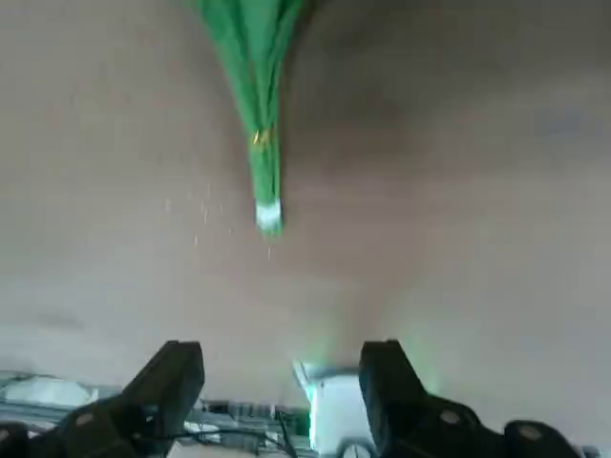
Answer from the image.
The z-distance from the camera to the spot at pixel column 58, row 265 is 42.7cm.
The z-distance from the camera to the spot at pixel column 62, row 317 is 54.2cm.
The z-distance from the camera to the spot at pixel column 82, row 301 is 49.1cm.
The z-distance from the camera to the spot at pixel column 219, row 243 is 35.2cm.
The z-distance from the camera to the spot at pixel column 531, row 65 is 19.7cm.
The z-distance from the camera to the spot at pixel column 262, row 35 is 17.5cm.
